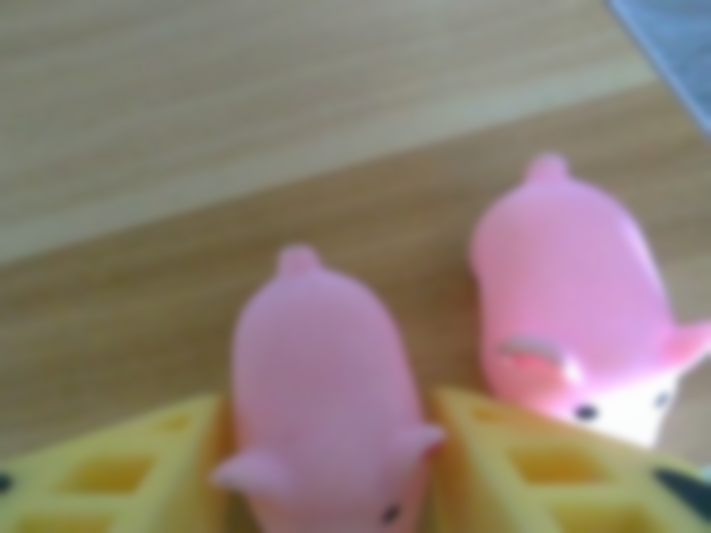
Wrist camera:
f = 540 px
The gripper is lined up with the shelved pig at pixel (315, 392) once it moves 0.002 m left and 0.018 m up.
